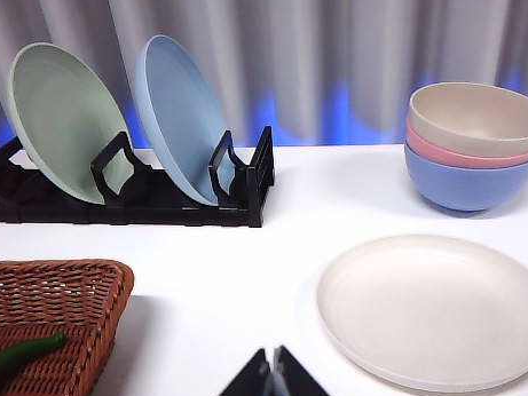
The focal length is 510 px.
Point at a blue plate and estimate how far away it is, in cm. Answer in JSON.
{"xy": [183, 116], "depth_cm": 62.6}
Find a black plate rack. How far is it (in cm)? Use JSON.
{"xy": [108, 195], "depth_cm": 61.8}
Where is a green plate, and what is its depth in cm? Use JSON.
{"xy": [62, 123], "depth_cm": 62.3}
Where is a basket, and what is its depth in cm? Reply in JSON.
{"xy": [46, 299], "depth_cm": 46.0}
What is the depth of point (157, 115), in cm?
54.8
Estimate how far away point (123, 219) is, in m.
0.627
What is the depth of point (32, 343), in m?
0.424
